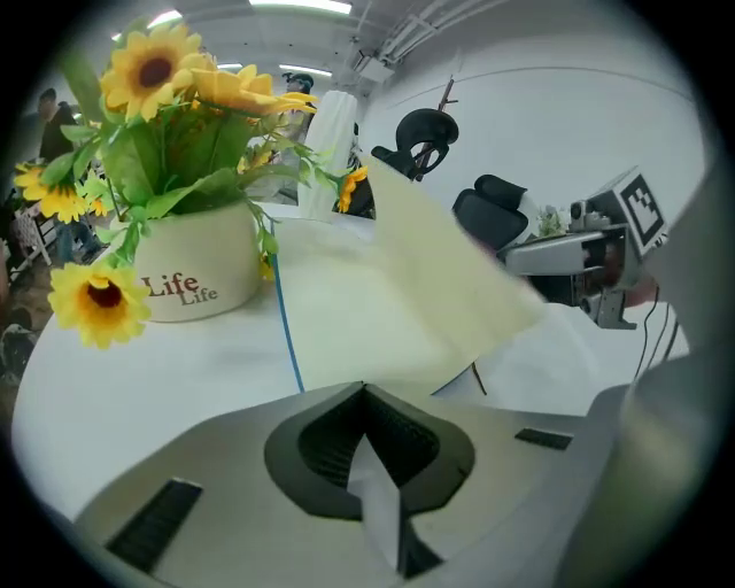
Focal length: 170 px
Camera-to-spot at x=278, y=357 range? Maybe 11.3 cm.
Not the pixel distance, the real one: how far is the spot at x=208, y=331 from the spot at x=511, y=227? 115.6 cm or so.
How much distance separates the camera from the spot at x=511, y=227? Roughly 73.3 cm from the viewpoint.
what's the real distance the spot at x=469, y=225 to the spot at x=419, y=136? About 81.6 cm, straight-line.
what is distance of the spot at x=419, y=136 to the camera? The camera is 33.0 cm from the spot at x=419, y=136.
